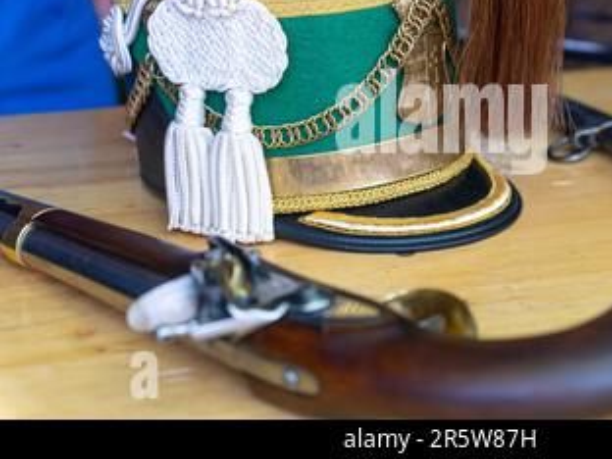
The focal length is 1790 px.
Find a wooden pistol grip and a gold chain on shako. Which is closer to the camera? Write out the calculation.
Wooden pistol grip: pixel (503, 369), depth ≈ 75.2 cm
Gold chain on shako: pixel (365, 89), depth ≈ 98.4 cm
Comparison: 75.2 < 98.4
Closer: wooden pistol grip
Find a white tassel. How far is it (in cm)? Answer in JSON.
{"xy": [230, 67], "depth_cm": 95.8}
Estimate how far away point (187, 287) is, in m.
0.798
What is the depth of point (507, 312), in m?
0.901
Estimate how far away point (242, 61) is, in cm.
95.8
